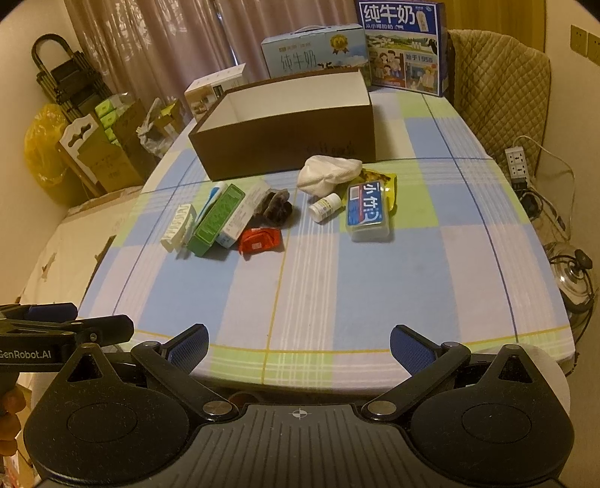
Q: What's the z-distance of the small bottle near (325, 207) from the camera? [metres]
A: 0.407
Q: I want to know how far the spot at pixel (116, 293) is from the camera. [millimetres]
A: 427
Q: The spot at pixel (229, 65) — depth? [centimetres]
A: 134.7
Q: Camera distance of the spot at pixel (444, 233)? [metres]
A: 0.362
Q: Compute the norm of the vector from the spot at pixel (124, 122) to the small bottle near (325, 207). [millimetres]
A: 1295
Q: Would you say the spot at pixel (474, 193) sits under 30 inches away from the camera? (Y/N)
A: Y
